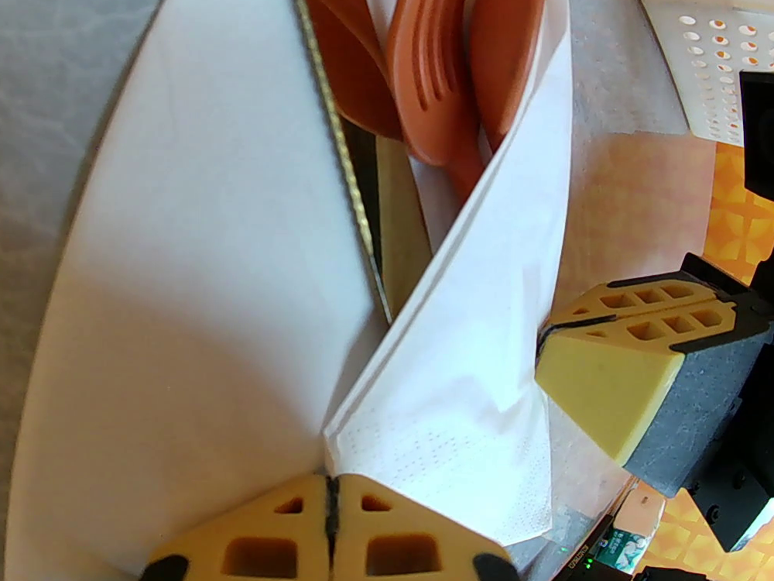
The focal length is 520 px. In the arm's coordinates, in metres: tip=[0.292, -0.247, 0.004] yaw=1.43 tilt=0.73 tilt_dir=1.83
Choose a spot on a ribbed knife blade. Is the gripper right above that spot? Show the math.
Ribbed knife blade: at (344, 39)
Going straight down, the gripper lands at: (288, 468)
Gap right in the picture ~ 0.005 m
Gap up in the picture ~ 0.077 m
Picture right, in the arm's axes = (cos(yaw), sin(yaw)) = (cos(1.43), sin(1.43)) = (0.140, 0.990)
Picture up, in the arm's axes = (-sin(yaw), cos(yaw)) = (-0.990, 0.140)
Move = gap right * picture right + gap up * picture up = 0.005 * (0.140, 0.990) + 0.077 * (-0.990, 0.140) = (-0.076, 0.016) m
Goal = tip + move = (0.292, -0.247) + (-0.076, 0.016) = (0.216, -0.231) m
Length of the move = sqrt((-0.076)**2 + 0.016**2) = 0.078 m
Lined up (within 0.02 m)? 0.078 >= 0.02, so no
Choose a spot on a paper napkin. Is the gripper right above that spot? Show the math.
Paper napkin: at (220, 218)
Going straight down, the gripper lands at: (288, 468)
Gap right in the picture ~ -0.014 m
Gap up in the picture ~ 0.051 m
Picture right, in the arm's axes = (cos(yaw), sin(yaw)) = (cos(1.43), sin(1.43)) = (0.140, 0.990)
Picture up, in the arm's axes = (-sin(yaw), cos(yaw)) = (-0.990, 0.140)
Move = gap right * picture right + gap up * picture up = -0.014 * (0.140, 0.990) + 0.051 * (-0.990, 0.140) = (-0.052, -0.007) m
Goal = tip + move = (0.292, -0.247) + (-0.052, -0.007) = (0.240, -0.254) m
Length of the move = sqrt((-0.052)**2 + (-0.007)**2) = 0.052 m
Lined up (within 0.02 m)? 0.052 >= 0.02, so no
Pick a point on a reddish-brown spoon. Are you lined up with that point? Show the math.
Reddish-brown spoon: at (506, 24)
Going straight down, the gripper lands at: (288, 468)
Gap right in the picture ~ 0.028 m
Gap up in the picture ~ 0.082 m
Picture right, in the arm's axes = (cos(yaw), sin(yaw)) = (cos(1.43), sin(1.43)) = (0.140, 0.990)
Picture up, in the arm's axes = (-sin(yaw), cos(yaw)) = (-0.990, 0.140)
Move = gap right * picture right + gap up * picture up = 0.028 * (0.140, 0.990) + 0.082 * (-0.990, 0.140) = (-0.077, 0.039) m
Goal = tip + move = (0.292, -0.247) + (-0.077, 0.039) = (0.215, -0.208) m
Length of the move = sqrt((-0.077)**2 + 0.039**2) = 0.086 m
Lined up (within 0.02 m)? 0.086 >= 0.02, so no
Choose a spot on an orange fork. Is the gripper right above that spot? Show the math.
Orange fork: at (436, 47)
Going straight down, the gripper lands at: (288, 468)
Gap right in the picture ~ 0.020 m
Gap up in the picture ~ 0.077 m
Picture right, in the arm's axes = (cos(yaw), sin(yaw)) = (cos(1.43), sin(1.43)) = (0.140, 0.990)
Picture up, in the arm's axes = (-sin(yaw), cos(yaw)) = (-0.990, 0.140)
Move = gap right * picture right + gap up * picture up = 0.020 * (0.140, 0.990) + 0.077 * (-0.990, 0.140) = (-0.073, 0.031) m
Goal = tip + move = (0.292, -0.247) + (-0.073, 0.031) = (0.219, -0.216) m
Length of the move = sqrt((-0.073)**2 + 0.031**2) = 0.079 m
Lined up (within 0.02 m)? 0.079 >= 0.02, so no
